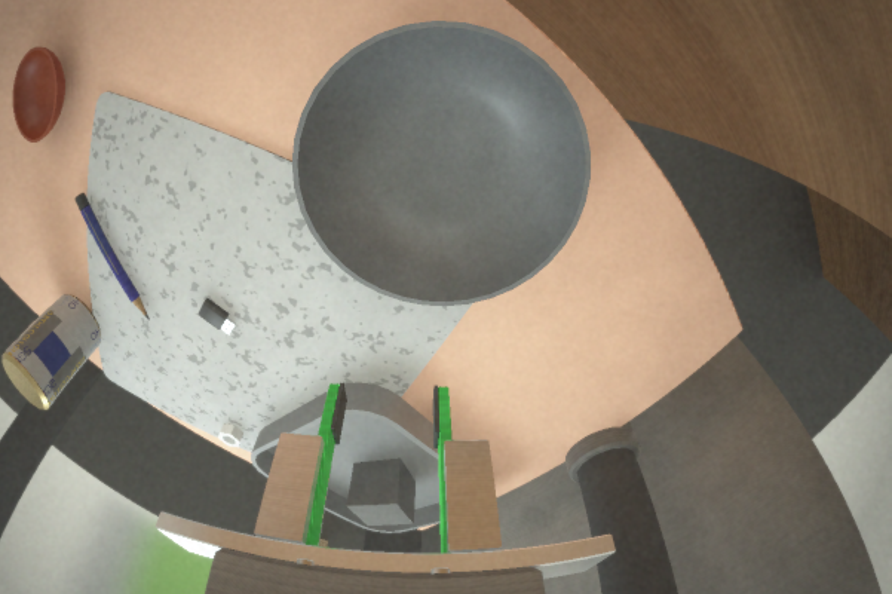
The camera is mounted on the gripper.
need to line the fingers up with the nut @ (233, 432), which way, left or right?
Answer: left
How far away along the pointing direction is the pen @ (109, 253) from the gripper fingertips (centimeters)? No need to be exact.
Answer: approx. 12 centimeters
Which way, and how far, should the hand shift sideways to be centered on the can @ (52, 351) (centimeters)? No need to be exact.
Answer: left: 34 centimeters
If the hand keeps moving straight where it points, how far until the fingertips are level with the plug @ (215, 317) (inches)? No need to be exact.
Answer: approx. 5 inches
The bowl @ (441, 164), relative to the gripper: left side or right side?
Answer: right
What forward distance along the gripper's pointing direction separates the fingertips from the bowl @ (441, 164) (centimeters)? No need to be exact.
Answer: approx. 12 centimeters
